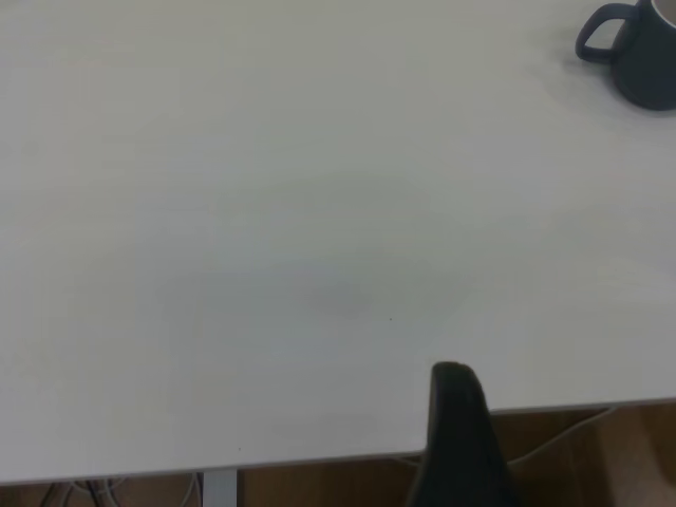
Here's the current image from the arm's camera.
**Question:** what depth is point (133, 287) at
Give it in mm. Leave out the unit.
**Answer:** 498

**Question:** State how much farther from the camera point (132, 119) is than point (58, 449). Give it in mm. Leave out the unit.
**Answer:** 110

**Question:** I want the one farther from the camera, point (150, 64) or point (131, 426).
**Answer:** point (150, 64)

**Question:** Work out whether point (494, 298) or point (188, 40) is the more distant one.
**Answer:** point (188, 40)

